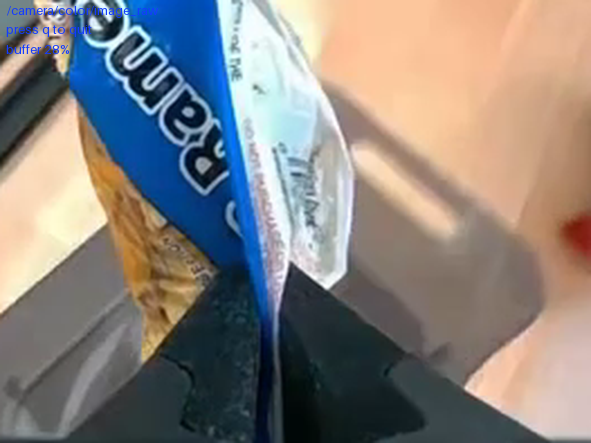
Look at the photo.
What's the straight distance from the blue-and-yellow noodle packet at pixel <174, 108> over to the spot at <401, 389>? ~0.053 metres
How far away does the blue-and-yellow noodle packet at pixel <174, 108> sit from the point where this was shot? ~0.103 metres
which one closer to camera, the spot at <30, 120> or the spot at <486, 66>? the spot at <30, 120>
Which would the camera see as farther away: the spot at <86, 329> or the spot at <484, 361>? the spot at <484, 361>
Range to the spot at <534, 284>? ~0.403 metres
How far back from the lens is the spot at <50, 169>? ~0.343 metres
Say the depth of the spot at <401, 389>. ~0.070 metres
